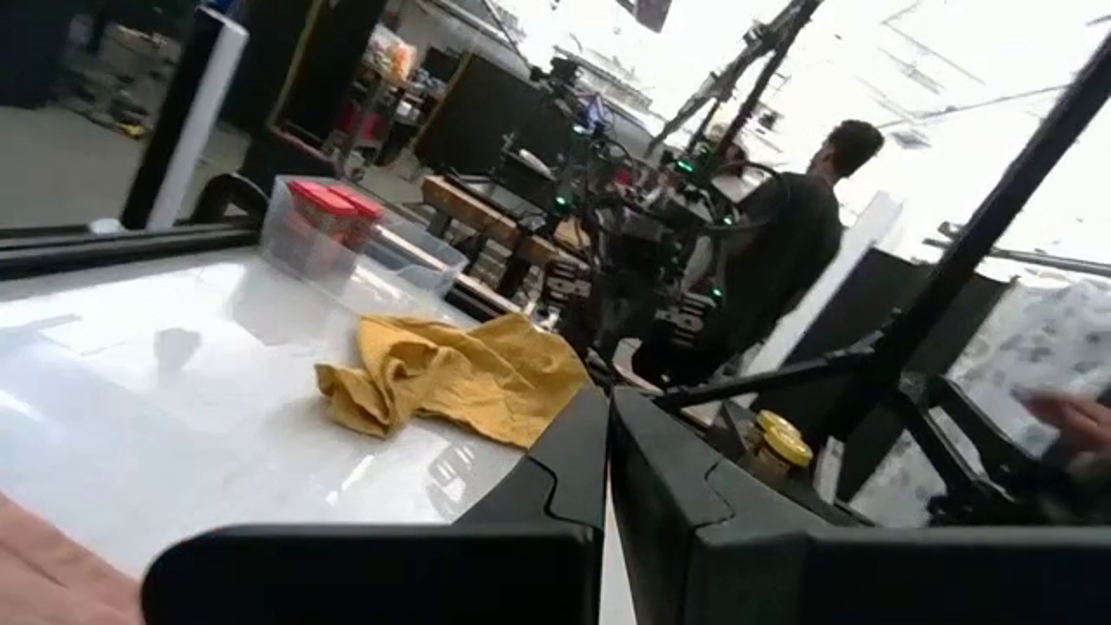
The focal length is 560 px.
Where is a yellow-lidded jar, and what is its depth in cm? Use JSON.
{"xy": [785, 453], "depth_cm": 57.5}
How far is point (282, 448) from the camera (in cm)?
35.3
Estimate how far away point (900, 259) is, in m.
3.434
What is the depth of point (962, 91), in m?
3.788
